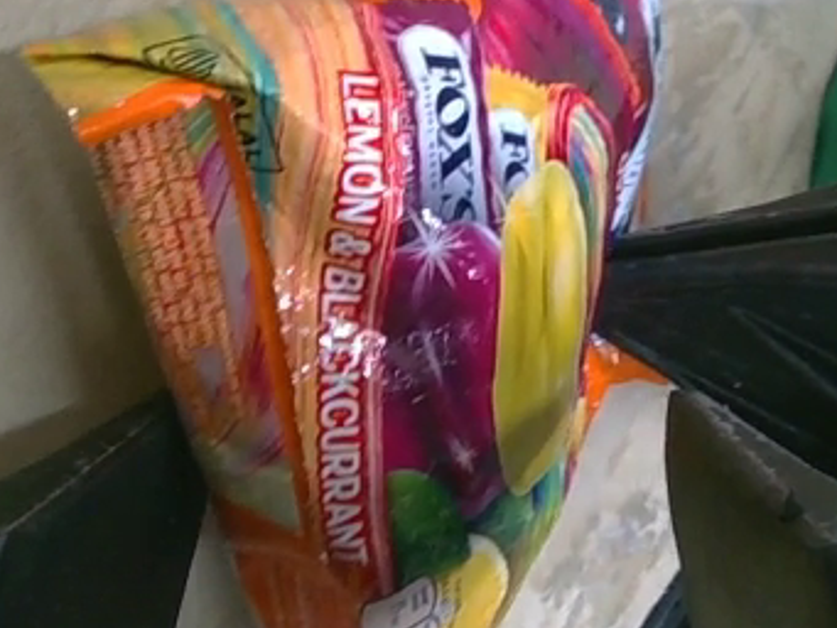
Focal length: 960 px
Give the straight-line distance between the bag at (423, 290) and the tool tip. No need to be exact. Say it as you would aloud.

three centimetres

